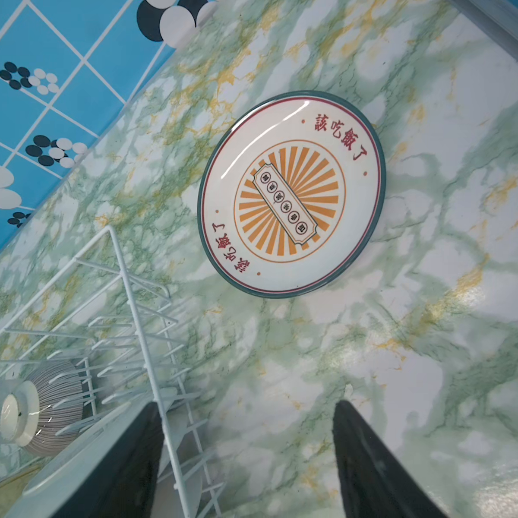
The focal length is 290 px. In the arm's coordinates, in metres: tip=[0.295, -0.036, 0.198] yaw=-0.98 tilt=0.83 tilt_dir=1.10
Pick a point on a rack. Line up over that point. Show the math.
Rack: at (117, 322)
Going straight down, the gripper lands at: (343, 359)
Offset right in the image ≈ -0.307 m
Offset up in the image ≈ 0.031 m
Image right, in the arm's axes = (cos(yaw), sin(yaw)) = (cos(-0.98), sin(-0.98)) = (0.557, -0.830)
Image up, in the arm's axes = (-sin(yaw), cos(yaw)) = (0.830, 0.557)
Move = offset right × image right + offset up × image up = -0.307 × (0.557, -0.830) + 0.031 × (0.830, 0.557) = (-0.145, 0.272) m
Target = tip + move = (0.295, -0.036) + (-0.145, 0.272) = (0.150, 0.236) m
Length of the move = √((-0.145)² + 0.272²) = 0.308 m
Lined up to begin with (within 0.02 m)? 0.308 ≥ 0.02, so no
